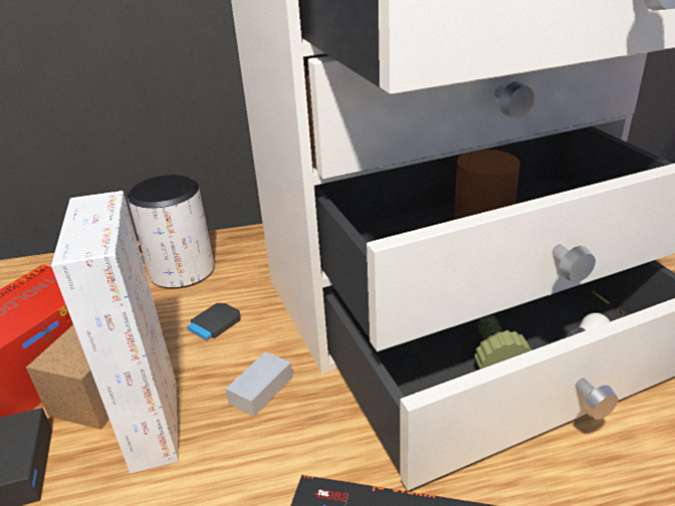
camera range to the box seen at column 119, row 326: 40.6 cm
distance from camera to the plug seen at column 214, row 320: 62.0 cm
the block seen at column 259, row 384 distance from viewpoint: 52.2 cm
Euclidean distance the block seen at column 259, row 384 to the plug seen at column 214, row 320: 12.2 cm
which farther point column 644, row 469 or point column 591, row 157: point column 591, row 157
lens-to-point column 648, row 228 distance: 47.2 cm
estimated depth of point column 636, row 131: 90.5 cm
